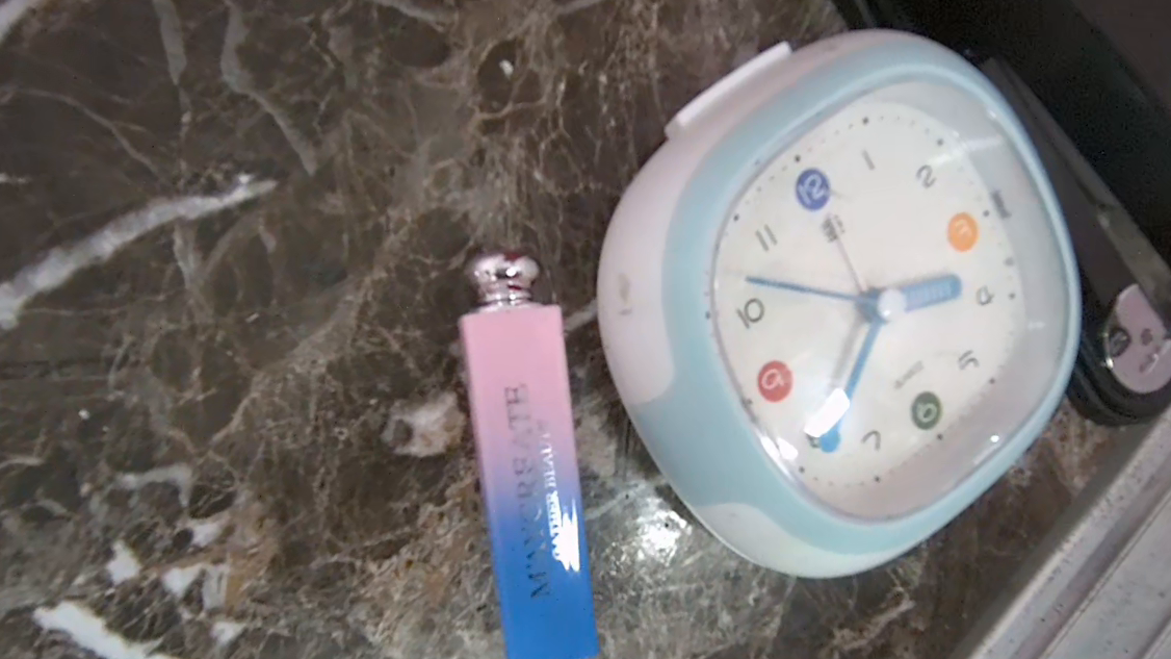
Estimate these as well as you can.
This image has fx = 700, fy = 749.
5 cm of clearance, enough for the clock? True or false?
False.

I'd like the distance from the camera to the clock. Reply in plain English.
14.7 cm or so.

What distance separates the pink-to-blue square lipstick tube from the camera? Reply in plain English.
I'd say 13.9 cm.

